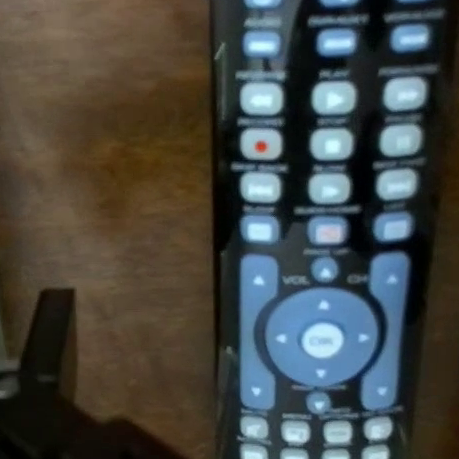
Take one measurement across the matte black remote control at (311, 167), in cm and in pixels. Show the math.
Real size ≈ 4.5 cm
Edge pixels: (215, 167), (436, 167)
Size in pixels = 436 − 215 = 221 px
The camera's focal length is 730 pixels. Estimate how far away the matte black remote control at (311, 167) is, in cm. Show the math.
Distance from the camera = focal length × real size ÷ size in pixels = 730 × 4.5 ÷ 221 = 14.9 cm
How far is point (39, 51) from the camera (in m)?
0.177
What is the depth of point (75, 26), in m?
0.174
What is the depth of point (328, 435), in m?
0.176
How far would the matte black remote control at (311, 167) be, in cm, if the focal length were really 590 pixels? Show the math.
Distance from the camera = focal length × real size ÷ size in pixels = 590 × 4.5 ÷ 221 = 12.0 cm
